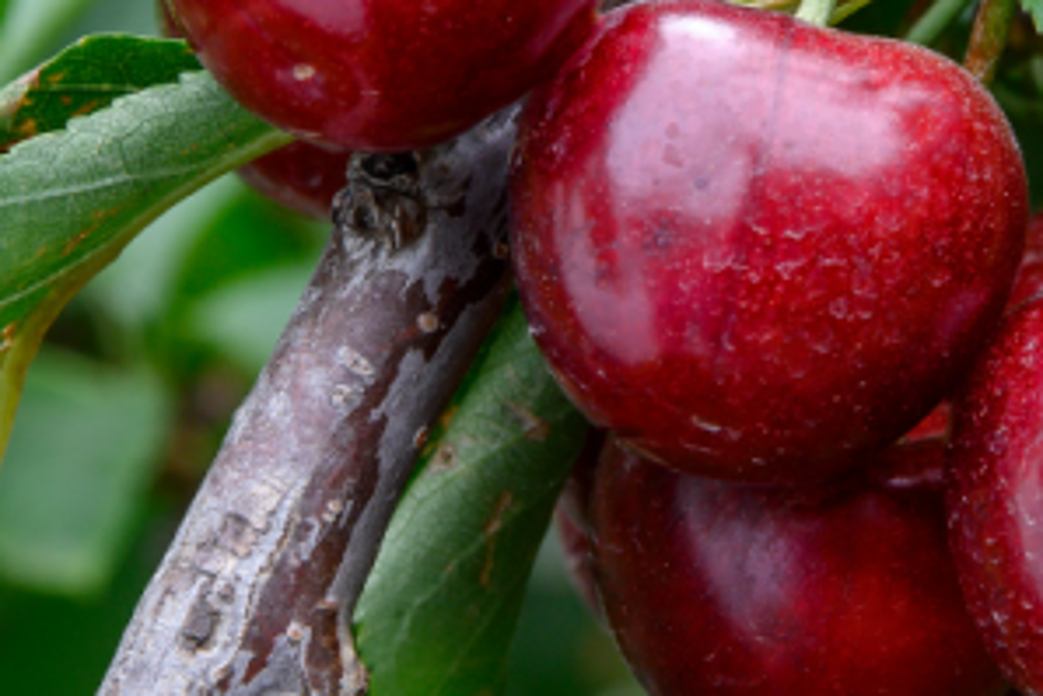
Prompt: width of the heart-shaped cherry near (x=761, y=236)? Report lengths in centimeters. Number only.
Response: 2.5

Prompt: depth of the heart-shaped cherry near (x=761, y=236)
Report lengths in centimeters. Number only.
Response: 16.9

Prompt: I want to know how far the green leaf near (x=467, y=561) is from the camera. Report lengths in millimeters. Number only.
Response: 205

